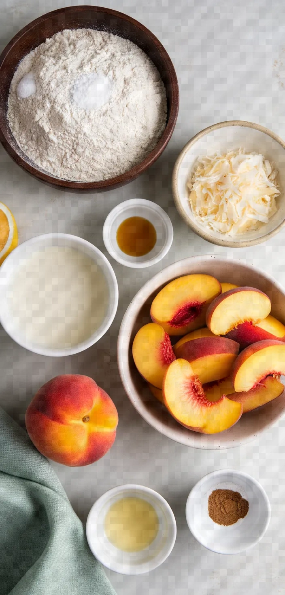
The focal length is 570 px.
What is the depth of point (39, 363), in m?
0.527
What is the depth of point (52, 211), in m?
0.534
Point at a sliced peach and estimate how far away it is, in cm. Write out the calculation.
Location: (196, 401)
Edge pixels: (164, 375), (228, 428)
Size in the image = sqrt((228 - 164)**2 + (428 - 375)**2) = 83 px
Physical size ~ 6.4 cm
Depth = focal length * physical size / size in the image = 570 * 6.4 / 83 = 44.0 cm
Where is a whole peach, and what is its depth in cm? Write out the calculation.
Location: (72, 420)
Edge pixels: (42, 386), (102, 455)
Size in the image = sqrt((102 - 42)**2 + (455 - 386)**2) = 91 px
Physical size ~ 7.2 cm
Depth = focal length * physical size / size in the image = 570 * 7.2 / 91 = 45.1 cm
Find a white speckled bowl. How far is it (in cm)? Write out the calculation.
Location: (131, 558)
Edge pixels: (87, 520), (174, 543)
Size in the image = sqrt((174 - 87)**2 + (543 - 520)**2) = 90 px
Physical size ~ 7.8 cm
Depth = focal length * physical size / size in the image = 570 * 7.8 / 90 = 49.4 cm
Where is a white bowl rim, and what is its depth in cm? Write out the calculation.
Location: (142, 491)
Edge pixels: (127, 573), (135, 484)
Size in the image = sqrt((135 - 127)**2 + (573 - 484)**2) = 89 px
Physical size ~ 7.6 cm
Depth = focal length * physical size / size in the image = 570 * 7.6 / 89 = 48.7 cm
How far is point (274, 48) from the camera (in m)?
0.553
